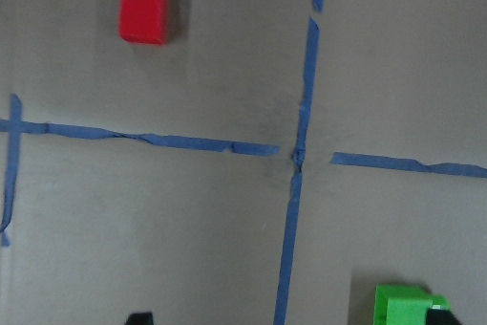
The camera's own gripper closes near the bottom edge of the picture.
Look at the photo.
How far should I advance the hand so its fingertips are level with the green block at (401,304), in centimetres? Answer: 19.1 centimetres
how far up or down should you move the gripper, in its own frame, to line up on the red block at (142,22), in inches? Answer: up: 5.7 inches
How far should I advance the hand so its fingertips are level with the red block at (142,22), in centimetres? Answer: 18.5 centimetres
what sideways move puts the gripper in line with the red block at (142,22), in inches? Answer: left: 3.8 inches
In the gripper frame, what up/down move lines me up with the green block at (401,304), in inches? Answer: down: 3.0 inches
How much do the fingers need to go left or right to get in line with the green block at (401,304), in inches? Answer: right: 4.2 inches
